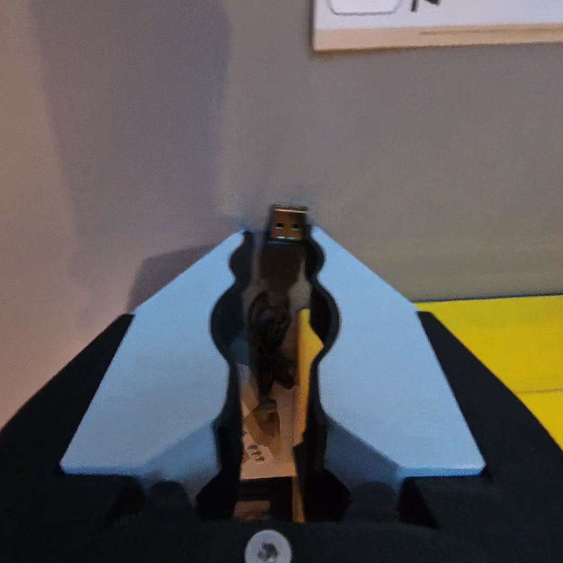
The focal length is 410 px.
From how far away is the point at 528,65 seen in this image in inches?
4.58

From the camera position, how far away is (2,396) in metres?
0.224

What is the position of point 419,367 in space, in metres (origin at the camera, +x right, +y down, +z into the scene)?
(0.027, 0.017, 0.081)

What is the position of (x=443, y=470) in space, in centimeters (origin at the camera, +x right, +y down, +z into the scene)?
(2.5, 2.9, 6.4)

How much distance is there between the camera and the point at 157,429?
0.070 metres

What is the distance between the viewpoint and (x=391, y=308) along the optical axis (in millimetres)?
96

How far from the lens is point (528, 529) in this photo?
0.057m

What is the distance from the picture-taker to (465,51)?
11.2 cm

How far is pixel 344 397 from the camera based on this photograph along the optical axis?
0.075m

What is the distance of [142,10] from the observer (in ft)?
0.329

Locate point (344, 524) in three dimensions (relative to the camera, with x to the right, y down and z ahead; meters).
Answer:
(0.008, 0.032, 0.054)

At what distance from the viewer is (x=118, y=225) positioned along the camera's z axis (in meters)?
0.147
